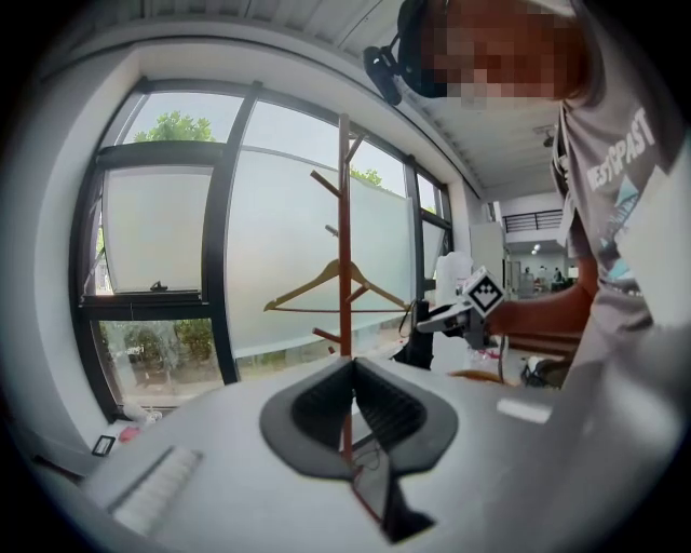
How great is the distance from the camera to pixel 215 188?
0.62m

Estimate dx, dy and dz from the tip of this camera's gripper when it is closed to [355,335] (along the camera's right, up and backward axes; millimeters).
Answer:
(54, -431, -1242)

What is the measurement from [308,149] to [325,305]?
1.17 m

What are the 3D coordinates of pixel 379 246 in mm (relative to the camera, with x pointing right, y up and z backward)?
(268, 280, -1381)

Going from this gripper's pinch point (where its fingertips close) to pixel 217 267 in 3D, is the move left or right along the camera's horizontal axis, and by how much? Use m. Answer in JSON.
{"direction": "left", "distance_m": 0.631}

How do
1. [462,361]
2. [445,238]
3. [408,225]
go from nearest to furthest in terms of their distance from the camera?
[462,361], [408,225], [445,238]

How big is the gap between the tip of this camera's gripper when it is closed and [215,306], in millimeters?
843

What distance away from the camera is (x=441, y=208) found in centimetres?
209.0

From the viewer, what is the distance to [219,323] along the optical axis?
65.6 centimetres

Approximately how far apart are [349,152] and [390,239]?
3.671 feet

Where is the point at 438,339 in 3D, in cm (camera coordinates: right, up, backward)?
(66.5, -44.8, -107.1)

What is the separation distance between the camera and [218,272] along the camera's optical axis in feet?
2.15

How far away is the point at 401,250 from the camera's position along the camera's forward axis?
5.044ft

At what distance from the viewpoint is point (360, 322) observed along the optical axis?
4.345 feet

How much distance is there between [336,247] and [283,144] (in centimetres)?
85.0

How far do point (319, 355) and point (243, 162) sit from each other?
1.39m

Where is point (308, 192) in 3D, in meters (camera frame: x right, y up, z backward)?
(-0.276, 0.591, -1.021)

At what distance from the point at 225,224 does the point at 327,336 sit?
0.74 meters

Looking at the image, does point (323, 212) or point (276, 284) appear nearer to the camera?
point (276, 284)

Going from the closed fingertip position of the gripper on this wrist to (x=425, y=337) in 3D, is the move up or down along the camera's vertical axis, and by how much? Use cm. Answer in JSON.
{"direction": "down", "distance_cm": 8.0}

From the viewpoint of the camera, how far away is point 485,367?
44.41 inches

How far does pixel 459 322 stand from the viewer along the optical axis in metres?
0.28

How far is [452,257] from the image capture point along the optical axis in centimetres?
105.7

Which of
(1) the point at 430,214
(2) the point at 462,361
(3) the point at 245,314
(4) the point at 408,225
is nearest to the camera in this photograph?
(3) the point at 245,314

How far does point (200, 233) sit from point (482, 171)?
142.44 inches

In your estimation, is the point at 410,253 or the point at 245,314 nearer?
the point at 245,314

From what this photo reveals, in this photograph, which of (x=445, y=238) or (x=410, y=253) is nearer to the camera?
(x=410, y=253)
